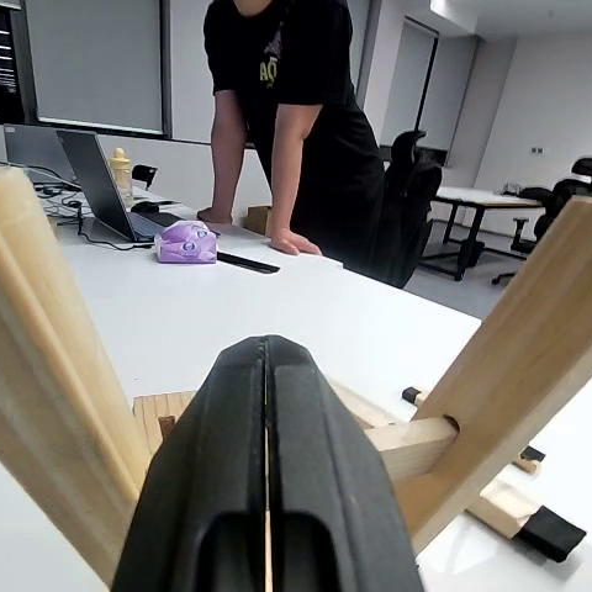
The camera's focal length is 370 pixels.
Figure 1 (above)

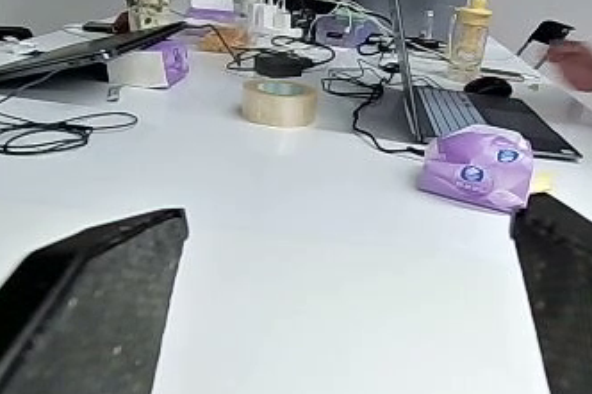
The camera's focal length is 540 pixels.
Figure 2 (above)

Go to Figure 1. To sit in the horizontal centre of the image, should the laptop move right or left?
Right
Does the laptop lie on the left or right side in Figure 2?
Right
